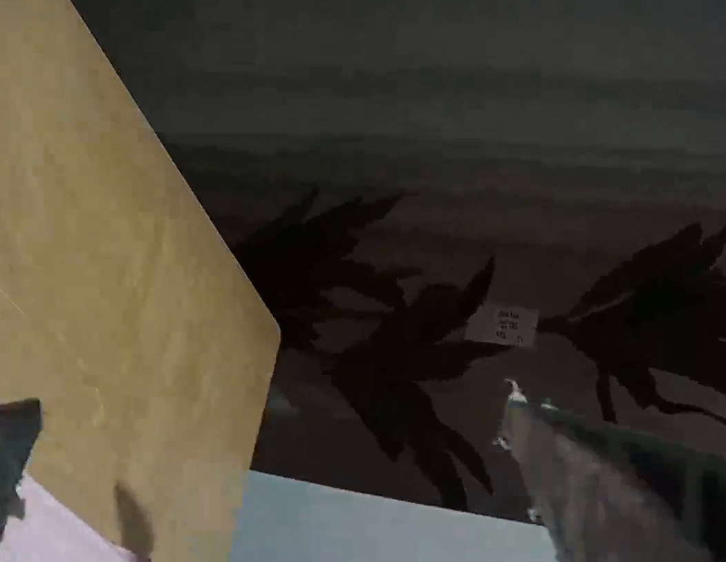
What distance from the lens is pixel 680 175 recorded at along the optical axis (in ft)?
3.96

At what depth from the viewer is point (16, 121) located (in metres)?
0.29

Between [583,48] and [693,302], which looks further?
[693,302]

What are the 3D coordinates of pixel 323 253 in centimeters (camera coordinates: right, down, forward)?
(-7.2, -5.1, 132.5)

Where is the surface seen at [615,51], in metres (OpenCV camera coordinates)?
(0.370, -0.328, 0.963)

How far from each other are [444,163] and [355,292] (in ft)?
0.98

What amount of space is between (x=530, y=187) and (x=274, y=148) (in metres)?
0.50

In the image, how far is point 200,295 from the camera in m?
0.53

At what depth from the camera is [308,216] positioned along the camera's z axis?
1.35 meters

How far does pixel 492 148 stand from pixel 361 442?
59.5 cm

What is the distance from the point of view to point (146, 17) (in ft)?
3.35

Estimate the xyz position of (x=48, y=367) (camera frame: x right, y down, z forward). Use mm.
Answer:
(-167, 49, 344)

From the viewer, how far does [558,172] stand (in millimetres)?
1245

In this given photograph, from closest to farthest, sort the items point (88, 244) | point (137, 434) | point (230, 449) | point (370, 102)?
point (88, 244), point (137, 434), point (230, 449), point (370, 102)

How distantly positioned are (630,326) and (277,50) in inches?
30.30

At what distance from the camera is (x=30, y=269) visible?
317 millimetres

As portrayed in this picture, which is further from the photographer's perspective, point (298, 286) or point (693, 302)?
point (298, 286)

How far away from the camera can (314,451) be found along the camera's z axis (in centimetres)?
128.8

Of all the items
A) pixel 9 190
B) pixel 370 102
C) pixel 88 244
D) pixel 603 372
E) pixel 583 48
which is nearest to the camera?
pixel 9 190

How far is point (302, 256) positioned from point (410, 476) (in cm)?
45.7

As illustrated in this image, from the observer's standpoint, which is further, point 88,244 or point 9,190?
point 88,244

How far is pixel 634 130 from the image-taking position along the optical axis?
1.11 metres

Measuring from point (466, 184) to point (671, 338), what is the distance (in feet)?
1.51
